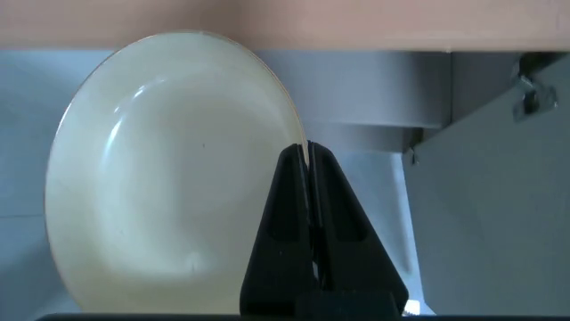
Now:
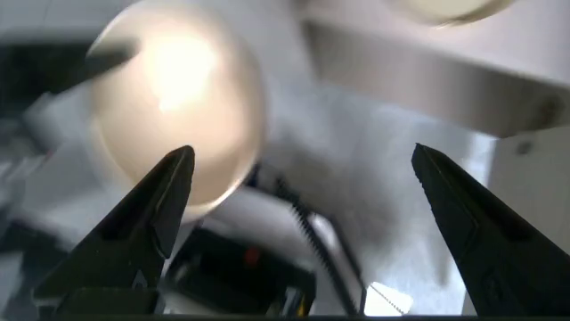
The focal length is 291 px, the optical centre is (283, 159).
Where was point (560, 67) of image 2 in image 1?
[400, 115]
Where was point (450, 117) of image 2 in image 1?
[366, 148]
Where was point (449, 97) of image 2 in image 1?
[361, 135]
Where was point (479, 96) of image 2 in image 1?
[381, 129]
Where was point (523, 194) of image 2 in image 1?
[424, 192]
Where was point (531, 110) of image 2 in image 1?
[413, 131]
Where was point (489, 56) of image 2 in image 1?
[360, 117]
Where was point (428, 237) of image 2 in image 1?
[387, 241]
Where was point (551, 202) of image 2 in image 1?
[435, 194]
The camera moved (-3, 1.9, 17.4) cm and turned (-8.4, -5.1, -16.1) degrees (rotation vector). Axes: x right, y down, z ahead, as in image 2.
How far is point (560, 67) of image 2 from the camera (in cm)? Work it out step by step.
Match in image 1: (400, 115)
Lens distortion: small
Corrected for the turn = (400, 115) rotated by (8.4, 5.1, 16.1) degrees = (449, 109)
Shift in x = 449 - 560 = -111 px
Pixels from centre = 449 - 283 = 166 px
Depth = (focal length * move right - pixels from centre * move ahead) / shift = (291 * (-3) - 166 * 17.4) / (-111) = (-873 - 2888.4) / (-111) = -3761.4 / (-111) = 33.9 cm
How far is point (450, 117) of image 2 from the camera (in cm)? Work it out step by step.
Match in image 1: (366, 148)
Lens distortion: small
Corrected for the turn = (366, 148) rotated by (8.4, 5.1, 16.1) degrees = (401, 133)
Shift in x = 401 - 450 = -49 px
Pixels from centre = 401 - 283 = 118 px
Depth = (focal length * move right - pixels from centre * move ahead) / shift = (291 * (-3) - 118 * 17.4) / (-49) = (-873 - 2053.2) / (-49) = -2926.2 / (-49) = 59.7 cm
